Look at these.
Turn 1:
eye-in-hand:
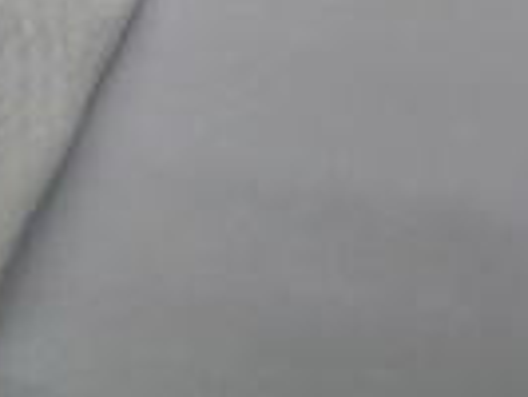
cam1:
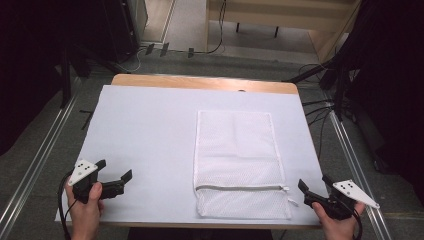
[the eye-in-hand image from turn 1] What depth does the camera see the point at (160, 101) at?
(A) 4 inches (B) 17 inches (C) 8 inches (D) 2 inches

C

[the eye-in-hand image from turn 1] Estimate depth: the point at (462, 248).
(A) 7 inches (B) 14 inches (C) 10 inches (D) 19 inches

A

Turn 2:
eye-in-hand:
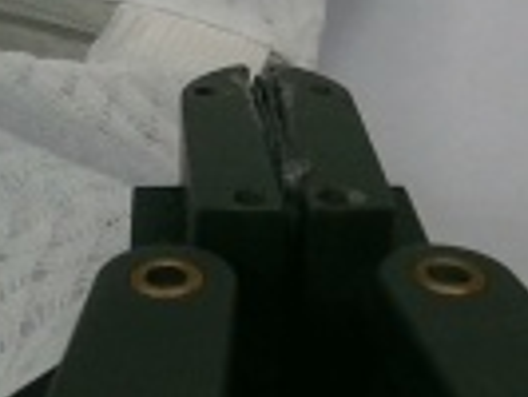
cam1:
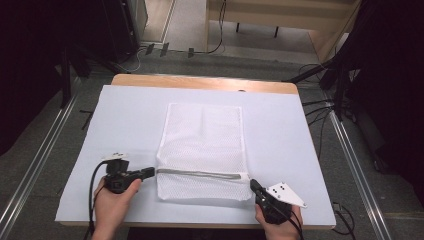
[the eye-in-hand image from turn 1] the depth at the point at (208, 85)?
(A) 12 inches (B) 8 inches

B

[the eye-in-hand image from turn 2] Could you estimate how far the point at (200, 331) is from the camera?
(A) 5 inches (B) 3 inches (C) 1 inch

B

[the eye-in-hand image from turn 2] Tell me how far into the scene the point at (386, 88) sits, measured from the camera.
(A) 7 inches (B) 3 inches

A

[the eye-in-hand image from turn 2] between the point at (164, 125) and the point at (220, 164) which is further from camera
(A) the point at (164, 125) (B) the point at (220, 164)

A

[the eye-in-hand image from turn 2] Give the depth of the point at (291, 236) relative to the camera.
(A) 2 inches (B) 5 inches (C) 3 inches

C

